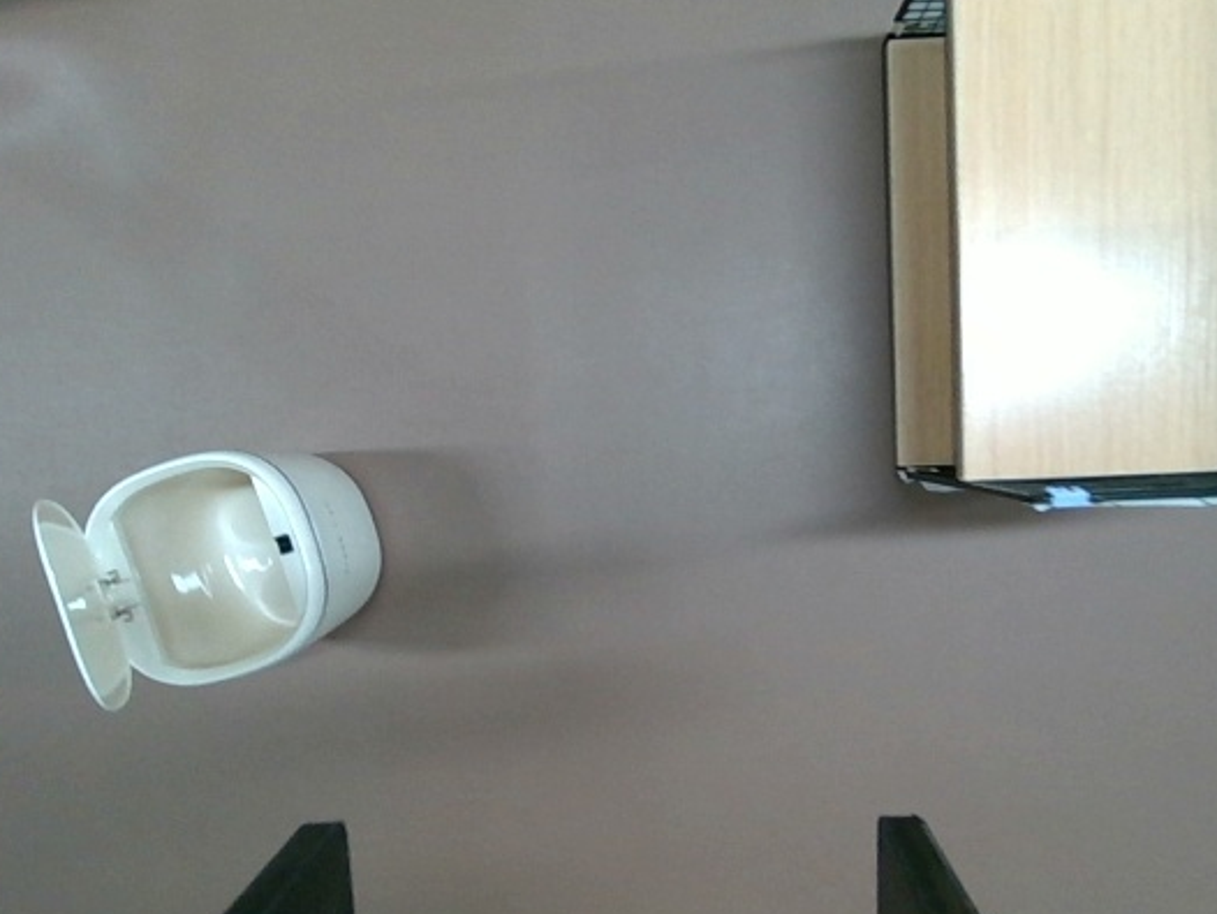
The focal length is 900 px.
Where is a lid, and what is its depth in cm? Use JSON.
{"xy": [70, 607], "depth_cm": 44.9}
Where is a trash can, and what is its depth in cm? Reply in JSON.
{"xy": [216, 565], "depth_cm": 56.1}
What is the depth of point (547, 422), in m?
0.634
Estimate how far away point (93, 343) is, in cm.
63.1
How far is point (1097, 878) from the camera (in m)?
0.663
